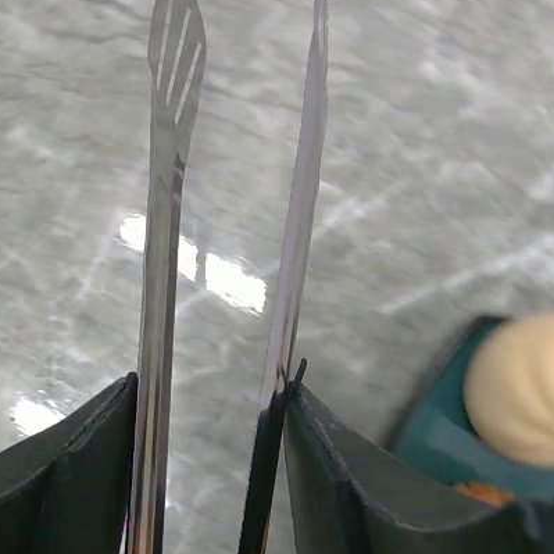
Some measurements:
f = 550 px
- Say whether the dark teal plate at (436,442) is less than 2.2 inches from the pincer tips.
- no
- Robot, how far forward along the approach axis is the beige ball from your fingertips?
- 0.8 inches
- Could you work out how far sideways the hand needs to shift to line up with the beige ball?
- right by 4.4 inches
